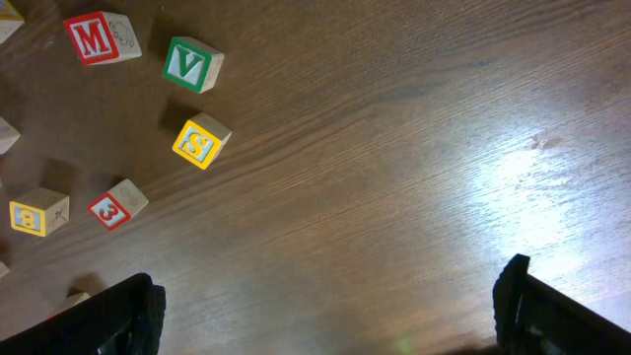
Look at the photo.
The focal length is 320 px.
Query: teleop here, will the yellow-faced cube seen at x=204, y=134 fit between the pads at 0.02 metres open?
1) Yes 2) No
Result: 2
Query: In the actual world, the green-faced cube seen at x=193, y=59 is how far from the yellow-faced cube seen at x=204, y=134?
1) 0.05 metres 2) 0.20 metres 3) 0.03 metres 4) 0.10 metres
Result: 1
